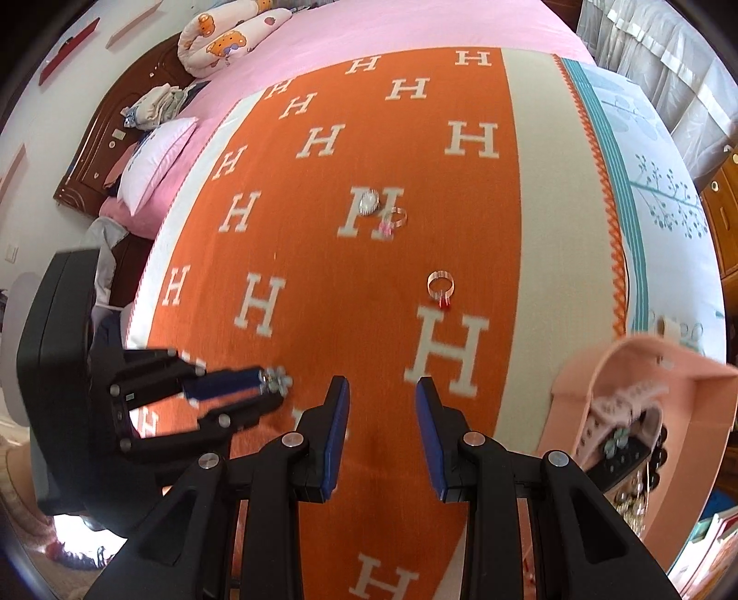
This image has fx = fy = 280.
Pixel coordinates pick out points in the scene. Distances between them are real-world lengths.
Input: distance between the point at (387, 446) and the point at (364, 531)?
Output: About 6.7 cm.
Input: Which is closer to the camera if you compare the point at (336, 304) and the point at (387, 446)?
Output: The point at (387, 446).
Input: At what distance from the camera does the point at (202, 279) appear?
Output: About 25.0 cm.
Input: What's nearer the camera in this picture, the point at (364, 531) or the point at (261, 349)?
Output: The point at (364, 531).
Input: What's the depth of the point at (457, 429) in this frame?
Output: About 8.6 cm.
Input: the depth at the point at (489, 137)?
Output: About 19.0 cm.
